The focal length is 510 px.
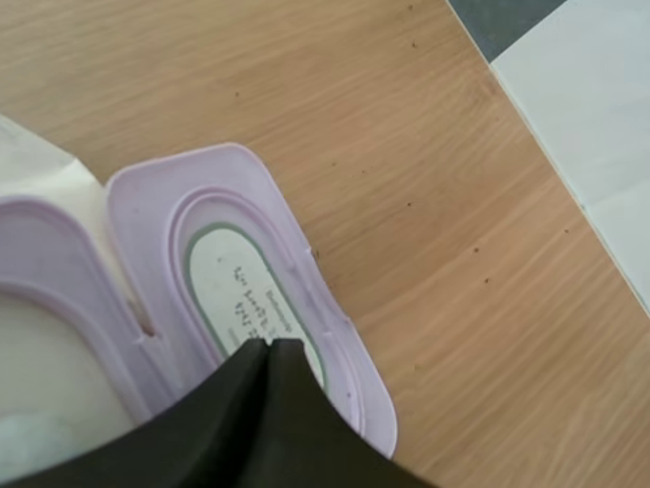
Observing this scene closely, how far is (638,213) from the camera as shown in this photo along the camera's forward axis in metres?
0.204

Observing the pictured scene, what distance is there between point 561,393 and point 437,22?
0.145 meters

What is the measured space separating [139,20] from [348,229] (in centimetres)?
9.6

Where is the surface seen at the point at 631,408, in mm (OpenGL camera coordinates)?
(113, -61, -187)

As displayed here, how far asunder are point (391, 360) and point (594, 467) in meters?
0.085

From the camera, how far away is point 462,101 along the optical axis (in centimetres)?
18.9

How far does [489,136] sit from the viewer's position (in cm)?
19.1

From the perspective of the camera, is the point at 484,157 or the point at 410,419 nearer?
the point at 410,419

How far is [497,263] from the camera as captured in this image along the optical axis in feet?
0.599

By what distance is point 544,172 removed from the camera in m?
0.195

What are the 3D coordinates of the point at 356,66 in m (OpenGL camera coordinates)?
(0.011, 0.064, -0.180)

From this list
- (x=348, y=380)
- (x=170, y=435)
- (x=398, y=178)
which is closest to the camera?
(x=170, y=435)

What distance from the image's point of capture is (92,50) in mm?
154

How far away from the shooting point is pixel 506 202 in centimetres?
18.8

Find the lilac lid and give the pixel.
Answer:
[247,284]

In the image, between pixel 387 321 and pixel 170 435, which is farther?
pixel 387 321

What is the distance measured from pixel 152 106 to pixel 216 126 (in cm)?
2.0

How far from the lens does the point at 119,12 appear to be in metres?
0.159
